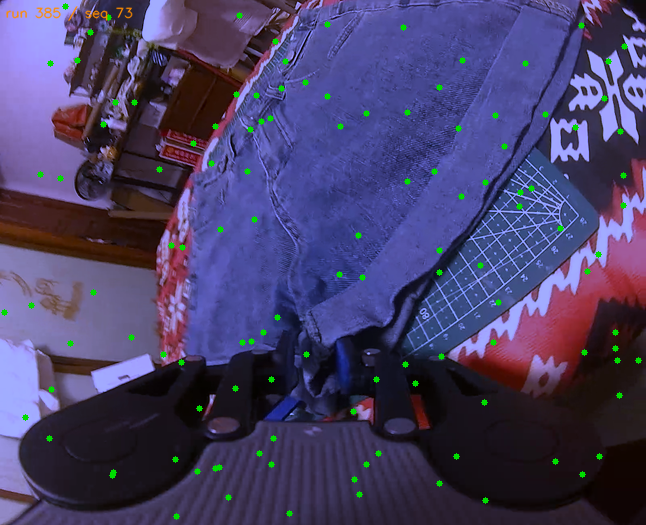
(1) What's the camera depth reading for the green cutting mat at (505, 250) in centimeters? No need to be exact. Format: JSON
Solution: {"value_cm": 11}
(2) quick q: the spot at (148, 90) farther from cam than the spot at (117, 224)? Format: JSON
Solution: {"value": false}
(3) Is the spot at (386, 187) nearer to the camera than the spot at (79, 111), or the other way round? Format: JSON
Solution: {"value": "spot at (386, 187)"}
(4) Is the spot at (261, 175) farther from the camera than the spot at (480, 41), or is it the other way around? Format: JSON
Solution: {"value": "spot at (261, 175)"}
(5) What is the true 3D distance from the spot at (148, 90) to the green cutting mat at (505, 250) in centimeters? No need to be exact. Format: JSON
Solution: {"value_cm": 204}
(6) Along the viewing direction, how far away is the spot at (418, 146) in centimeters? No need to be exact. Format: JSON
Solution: {"value_cm": 14}
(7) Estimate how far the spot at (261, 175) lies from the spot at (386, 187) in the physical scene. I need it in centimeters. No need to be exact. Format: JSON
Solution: {"value_cm": 14}
